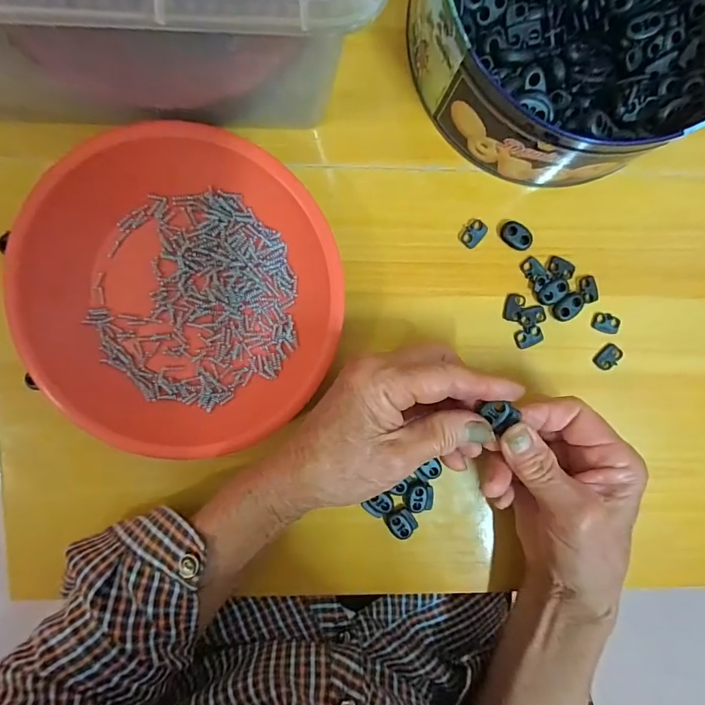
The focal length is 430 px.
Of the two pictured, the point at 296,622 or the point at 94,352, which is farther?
the point at 296,622

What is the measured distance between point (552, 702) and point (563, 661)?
0.035 meters

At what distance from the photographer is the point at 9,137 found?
261mm

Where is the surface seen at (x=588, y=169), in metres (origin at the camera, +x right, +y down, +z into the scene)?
(0.138, -0.107, 0.252)

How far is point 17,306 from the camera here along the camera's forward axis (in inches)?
10.00

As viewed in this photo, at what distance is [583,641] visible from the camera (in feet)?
0.871

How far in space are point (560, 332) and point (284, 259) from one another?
193mm

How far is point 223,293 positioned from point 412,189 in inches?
5.56

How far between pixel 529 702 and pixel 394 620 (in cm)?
10.5

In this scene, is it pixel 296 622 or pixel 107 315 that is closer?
pixel 107 315

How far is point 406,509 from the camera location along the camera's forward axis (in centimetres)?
30.3

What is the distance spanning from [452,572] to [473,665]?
0.249ft

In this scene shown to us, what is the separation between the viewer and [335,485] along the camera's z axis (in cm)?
22.2

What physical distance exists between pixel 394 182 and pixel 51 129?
0.212 meters

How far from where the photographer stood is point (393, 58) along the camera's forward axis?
0.272 m

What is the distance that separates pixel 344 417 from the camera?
21.9 cm

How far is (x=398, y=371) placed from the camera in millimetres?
225

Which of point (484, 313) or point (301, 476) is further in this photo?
point (484, 313)

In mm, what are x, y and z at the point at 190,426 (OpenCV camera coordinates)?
(-104, 48, 278)

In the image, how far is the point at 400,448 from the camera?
0.223 meters

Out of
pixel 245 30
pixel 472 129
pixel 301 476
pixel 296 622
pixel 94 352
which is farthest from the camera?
pixel 296 622

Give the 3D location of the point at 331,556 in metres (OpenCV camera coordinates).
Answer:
(-0.016, 0.151, 0.318)

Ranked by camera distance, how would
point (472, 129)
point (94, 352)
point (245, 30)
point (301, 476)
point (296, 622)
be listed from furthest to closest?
point (296, 622), point (94, 352), point (472, 129), point (301, 476), point (245, 30)
